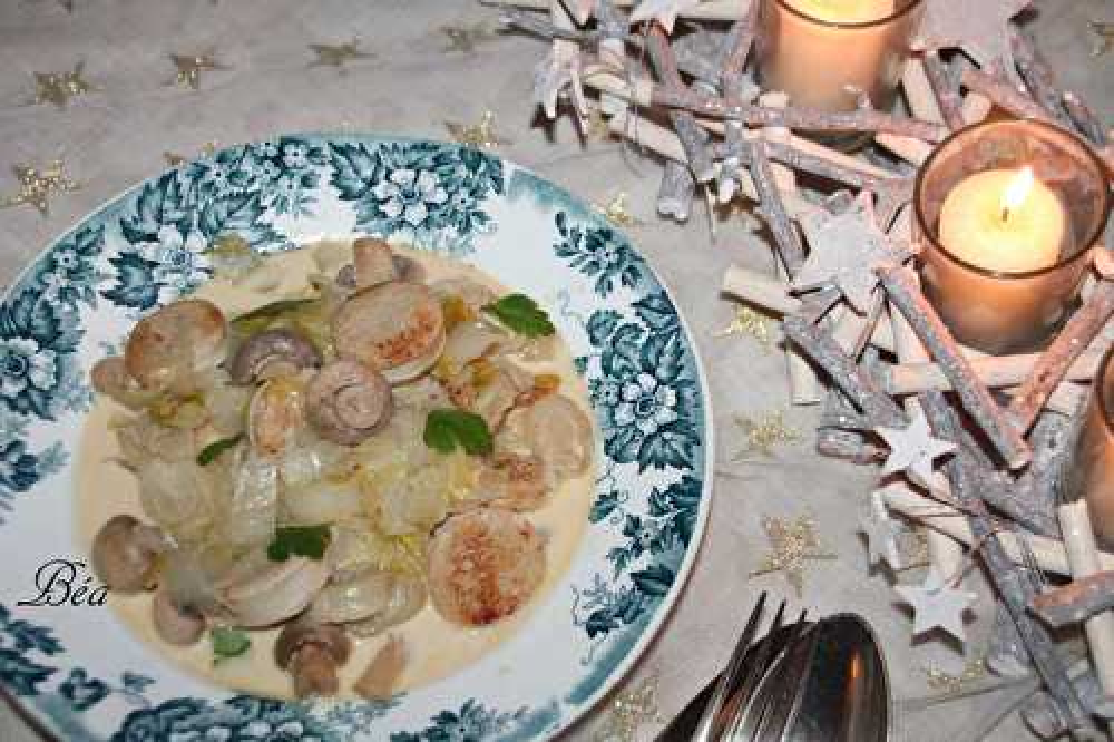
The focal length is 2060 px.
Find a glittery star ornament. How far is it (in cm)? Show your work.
Location: (843, 252)
Endpoints: (845, 297), (861, 194)
Apparent span = √((861 - 845)² + (297 - 194)²) = 104 px
True span ≈ 3.4 cm
Depth = focal length · true span / apparent span = 2060 · 3.4 / 104 = 67.3 cm
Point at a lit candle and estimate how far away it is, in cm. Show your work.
Location: (1003, 221)
Endpoints: (941, 212), (1063, 230)
Apparent span = √((1063 - 941)² + (230 - 212)²) = 123 px
True span ≈ 4.1 cm
Depth = focal length · true span / apparent span = 2060 · 4.1 / 123 = 68.7 cm
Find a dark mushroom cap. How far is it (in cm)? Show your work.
Location: (272, 355)
Endpoints: (228, 366), (315, 346)
Apparent span = √((315 - 228)² + (366 - 346)²) = 89 px
True span ≈ 3.1 cm
Depth = focal length · true span / apparent span = 2060 · 3.1 / 89 = 71.8 cm
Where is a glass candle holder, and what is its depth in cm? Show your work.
Location: (1008, 230)
Endpoints: (985, 350), (1028, 121)
Apparent span = √((1028 - 985)² + (350 - 121)²) = 233 px
True span ≈ 7.8 cm
Depth = focal length · true span / apparent span = 2060 · 7.8 / 233 = 69.0 cm
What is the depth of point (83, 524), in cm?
70.2
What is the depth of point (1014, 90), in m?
0.707
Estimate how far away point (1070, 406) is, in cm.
66.8
